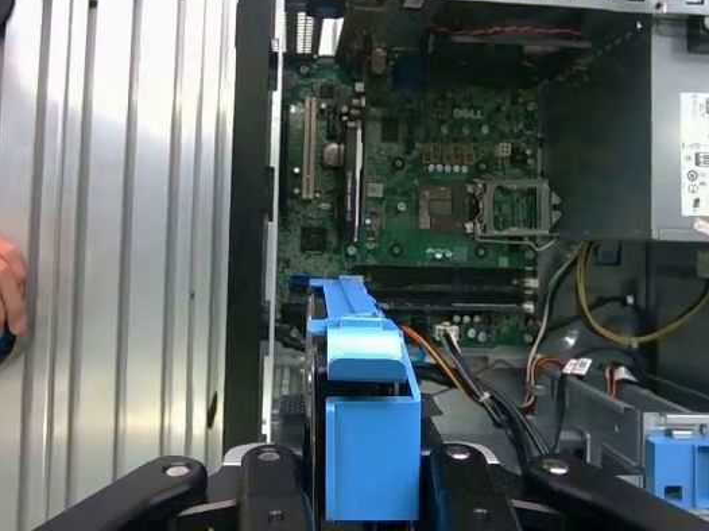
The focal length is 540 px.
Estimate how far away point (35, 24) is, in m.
0.47
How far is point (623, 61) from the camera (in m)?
0.36
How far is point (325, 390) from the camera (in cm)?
12.5
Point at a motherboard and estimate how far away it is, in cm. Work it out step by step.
Pixel: (413, 188)
Edge pixels: (411, 322), (421, 58)
Apparent span = sqrt((421 - 411)**2 + (322 - 58)**2) = 264 px
Actual span ~ 21.7 cm
Depth = focal length * actual span / apparent span = 540 * 21.7 / 264 = 44.4 cm
